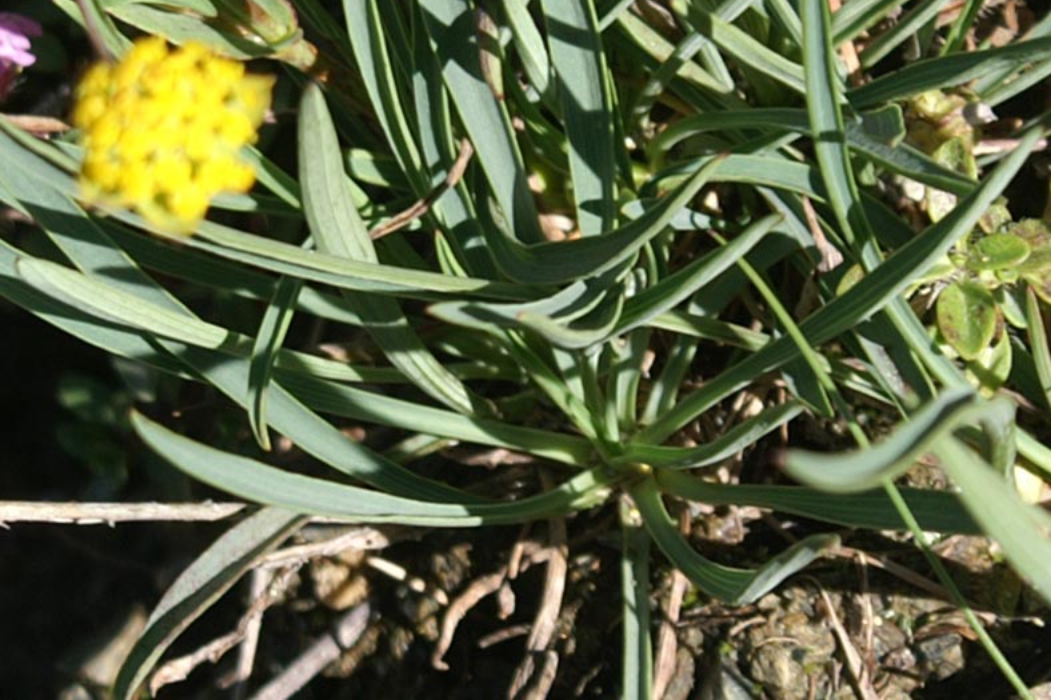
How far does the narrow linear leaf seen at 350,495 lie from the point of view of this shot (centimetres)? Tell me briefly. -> Roughly 16.7 centimetres.
